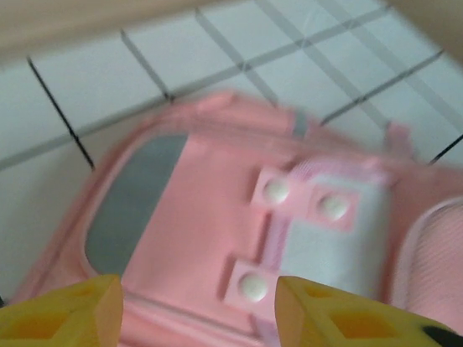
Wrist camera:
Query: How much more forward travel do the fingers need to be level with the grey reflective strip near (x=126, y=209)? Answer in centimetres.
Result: 9.7
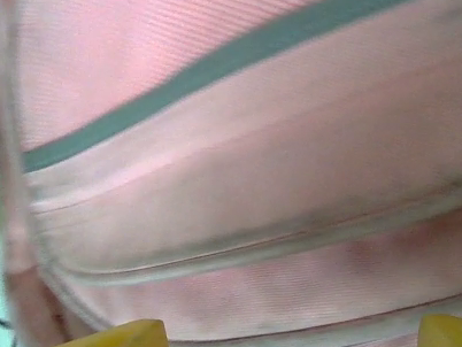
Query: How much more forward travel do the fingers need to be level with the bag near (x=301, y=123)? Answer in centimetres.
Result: 5.3
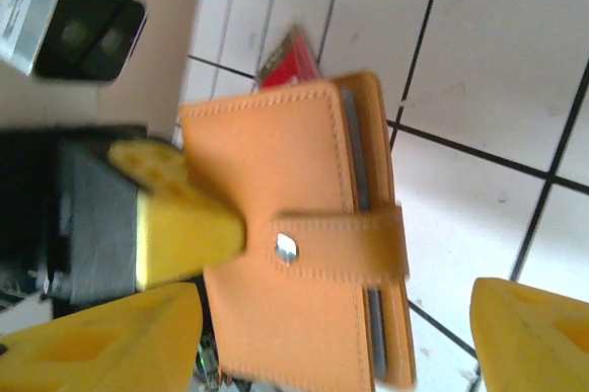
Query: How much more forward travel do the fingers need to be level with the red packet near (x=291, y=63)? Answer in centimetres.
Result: 28.4
